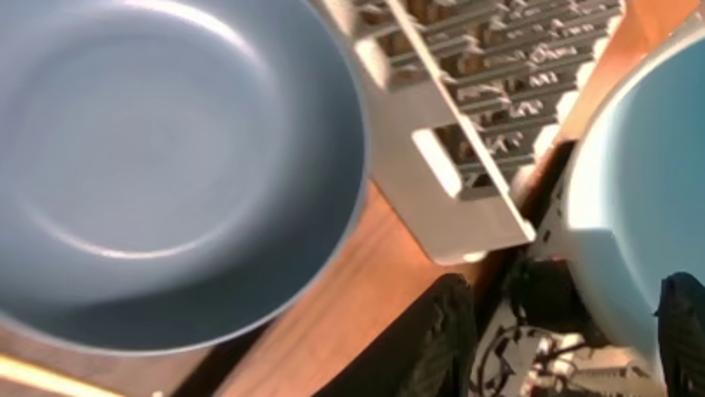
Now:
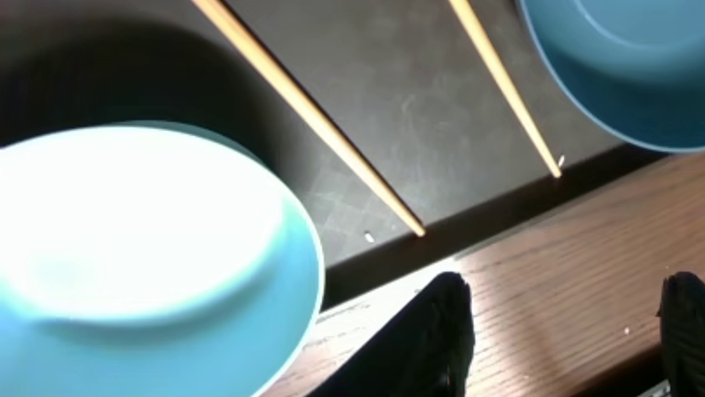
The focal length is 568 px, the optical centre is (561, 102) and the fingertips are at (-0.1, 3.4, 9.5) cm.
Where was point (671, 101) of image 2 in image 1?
[247, 273]
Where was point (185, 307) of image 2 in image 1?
out of view
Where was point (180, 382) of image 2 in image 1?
out of view
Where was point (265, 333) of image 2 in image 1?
out of view
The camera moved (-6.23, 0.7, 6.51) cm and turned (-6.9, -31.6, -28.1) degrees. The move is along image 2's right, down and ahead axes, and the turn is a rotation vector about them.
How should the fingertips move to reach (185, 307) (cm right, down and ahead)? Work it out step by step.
Match in image 1: out of view, so can't triangulate
Depth by eye ≈ 23.3 cm
Right of the camera ≈ -15.7 cm
Down from the camera ≈ 8.5 cm
Offset = (right, down, depth) - fingertips = (-15.7, 8.5, 23.3) - (-0.1, 3.4, 9.5) = (-15.6, 5.1, 13.8) cm
Between the fingers? no
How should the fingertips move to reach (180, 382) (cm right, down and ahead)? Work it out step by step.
Match in image 1: out of view, so can't triangulate
Depth by eye ≈ 21.4 cm
Right of the camera ≈ -14.6 cm
Down from the camera ≈ 10.7 cm
Offset = (right, down, depth) - fingertips = (-14.6, 10.7, 21.4) - (-0.1, 3.4, 9.5) = (-14.5, 7.3, 11.9) cm
Between the fingers? no
